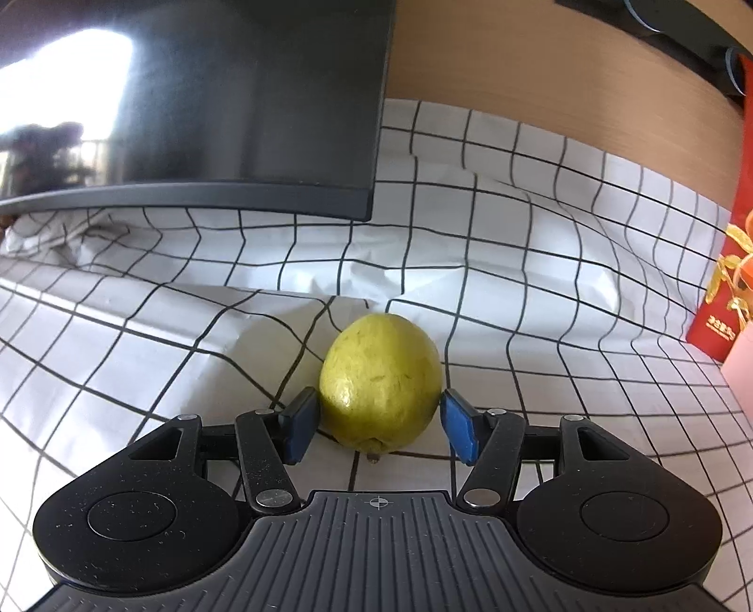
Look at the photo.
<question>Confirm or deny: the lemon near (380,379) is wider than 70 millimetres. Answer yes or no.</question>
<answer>no</answer>
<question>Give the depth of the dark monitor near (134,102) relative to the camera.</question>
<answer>161 millimetres</answer>
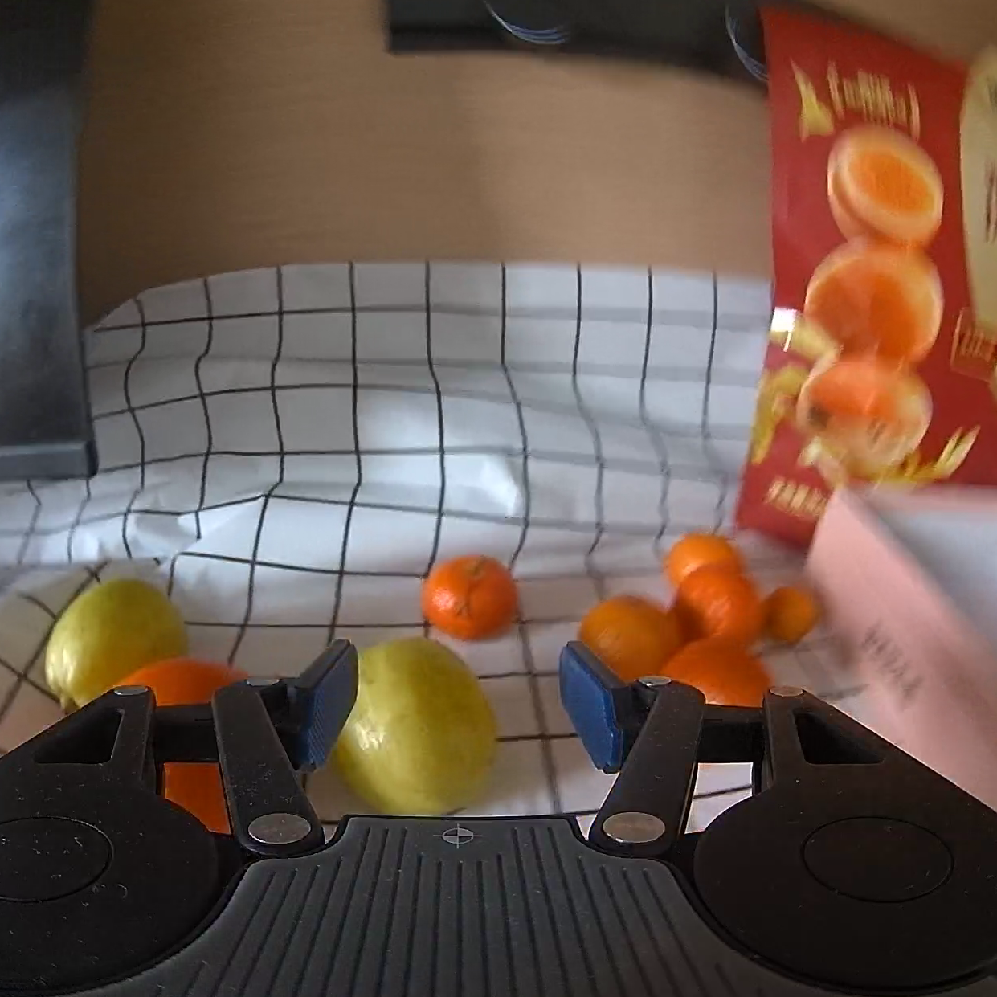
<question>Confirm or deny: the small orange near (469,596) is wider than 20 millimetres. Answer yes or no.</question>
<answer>yes</answer>
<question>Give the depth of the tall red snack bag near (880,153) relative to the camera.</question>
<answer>229 millimetres</answer>
